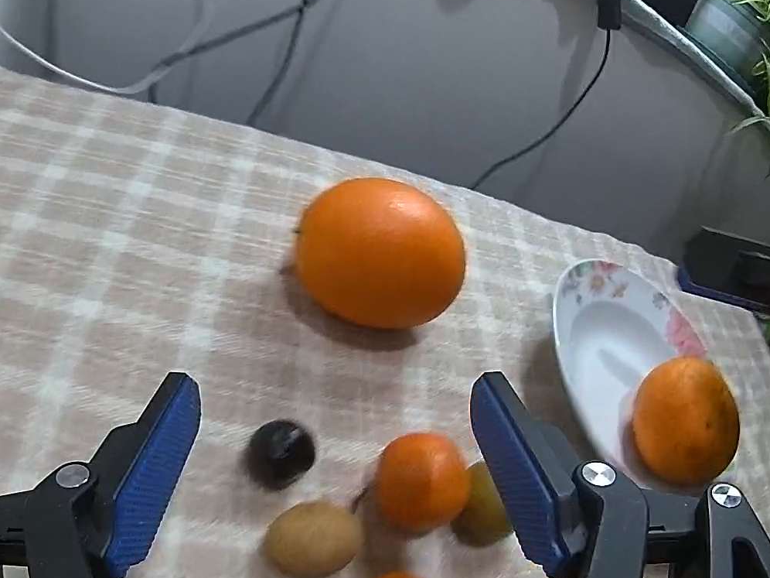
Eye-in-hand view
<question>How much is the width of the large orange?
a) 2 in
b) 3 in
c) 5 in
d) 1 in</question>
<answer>b</answer>
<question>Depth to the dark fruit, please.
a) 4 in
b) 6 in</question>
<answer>b</answer>
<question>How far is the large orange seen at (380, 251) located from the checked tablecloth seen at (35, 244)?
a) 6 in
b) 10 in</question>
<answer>a</answer>
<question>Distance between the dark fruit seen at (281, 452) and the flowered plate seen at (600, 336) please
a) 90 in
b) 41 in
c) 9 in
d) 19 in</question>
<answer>c</answer>
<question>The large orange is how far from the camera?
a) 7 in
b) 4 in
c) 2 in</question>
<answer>a</answer>
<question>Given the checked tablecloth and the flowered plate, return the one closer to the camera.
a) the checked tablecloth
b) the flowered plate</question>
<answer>a</answer>
